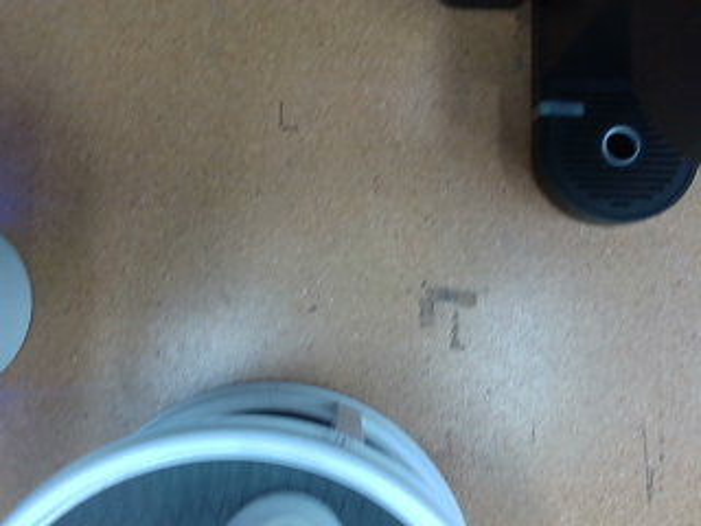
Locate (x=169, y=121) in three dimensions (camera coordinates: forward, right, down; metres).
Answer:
(0.530, -0.151, -0.111)

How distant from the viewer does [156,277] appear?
0.522m

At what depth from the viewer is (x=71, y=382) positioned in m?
0.516

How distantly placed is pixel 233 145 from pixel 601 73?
0.282 metres

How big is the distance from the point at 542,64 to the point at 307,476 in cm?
34.7

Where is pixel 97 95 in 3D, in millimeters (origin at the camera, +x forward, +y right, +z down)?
(531, -207, -131)

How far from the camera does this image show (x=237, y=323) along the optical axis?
0.520 metres

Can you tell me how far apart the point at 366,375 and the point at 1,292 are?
279 millimetres

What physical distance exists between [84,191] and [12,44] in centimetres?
13.1

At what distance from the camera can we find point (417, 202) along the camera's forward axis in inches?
20.78

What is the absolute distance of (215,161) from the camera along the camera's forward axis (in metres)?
0.529

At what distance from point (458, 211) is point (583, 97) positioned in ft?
0.408

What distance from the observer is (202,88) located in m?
0.532

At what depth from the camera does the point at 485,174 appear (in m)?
0.530

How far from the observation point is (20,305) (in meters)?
0.511

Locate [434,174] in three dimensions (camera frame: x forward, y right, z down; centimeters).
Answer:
(53.0, 5.8, -7.0)

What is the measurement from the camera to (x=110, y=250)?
1.716 ft

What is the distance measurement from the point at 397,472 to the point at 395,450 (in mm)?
122
